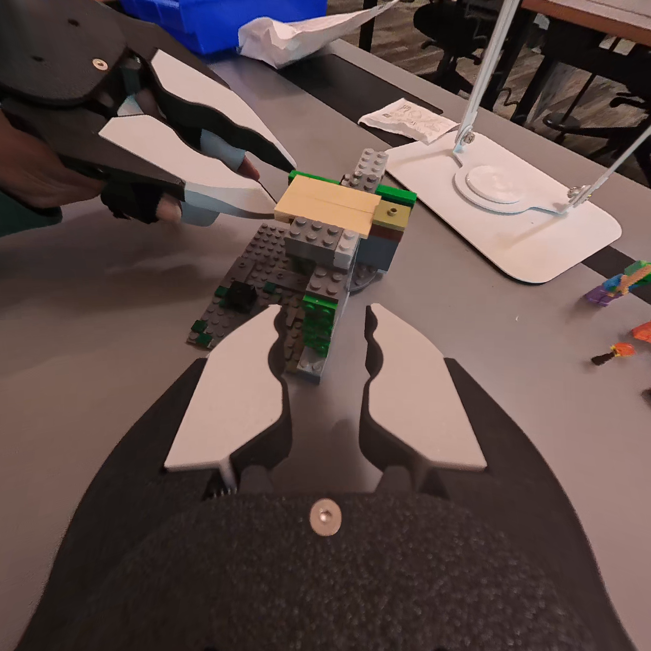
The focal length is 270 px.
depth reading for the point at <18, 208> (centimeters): 17.5
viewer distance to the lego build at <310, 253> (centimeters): 13.0
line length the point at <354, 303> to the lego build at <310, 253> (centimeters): 9.2
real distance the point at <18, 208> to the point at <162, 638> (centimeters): 25.2
